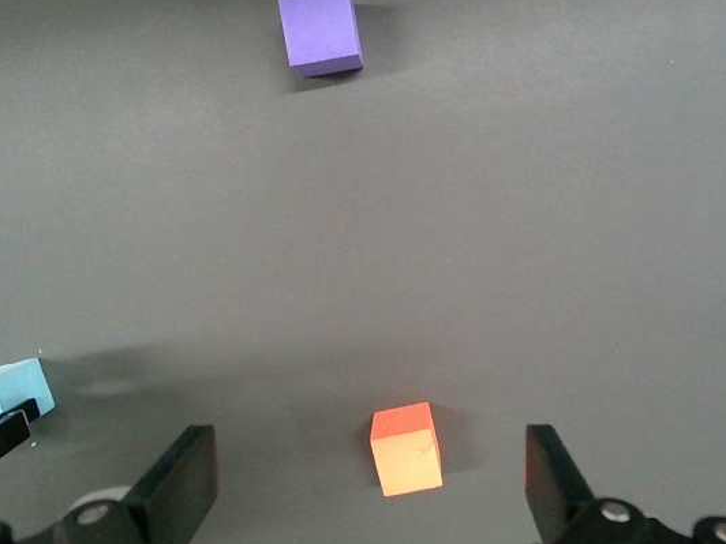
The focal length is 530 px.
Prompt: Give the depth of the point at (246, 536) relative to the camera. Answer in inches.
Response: 24.7 inches or so.

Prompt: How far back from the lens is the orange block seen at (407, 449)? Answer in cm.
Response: 52.6 centimetres from the camera.

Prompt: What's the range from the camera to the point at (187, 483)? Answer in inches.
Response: Approximately 5.4 inches.

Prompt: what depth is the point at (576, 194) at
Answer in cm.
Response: The camera is 51.6 centimetres from the point at (576, 194).

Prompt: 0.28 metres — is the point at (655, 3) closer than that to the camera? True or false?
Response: false

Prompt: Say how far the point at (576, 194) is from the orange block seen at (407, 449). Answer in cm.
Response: That's roughly 30.6 centimetres.

